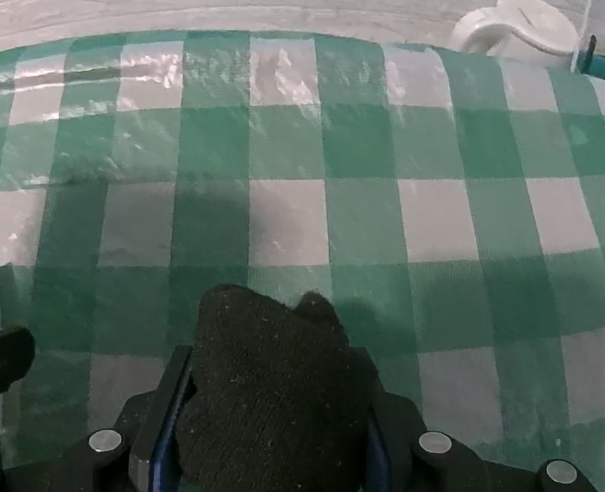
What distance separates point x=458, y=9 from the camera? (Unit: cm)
~58.6 centimeters.
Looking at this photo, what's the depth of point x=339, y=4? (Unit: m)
~0.599 meters.
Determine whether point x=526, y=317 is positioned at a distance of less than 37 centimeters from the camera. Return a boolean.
True
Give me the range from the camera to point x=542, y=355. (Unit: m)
~0.144 meters.
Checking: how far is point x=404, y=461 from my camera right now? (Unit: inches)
~3.0 inches.
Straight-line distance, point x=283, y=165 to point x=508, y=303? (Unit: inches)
~4.1 inches.
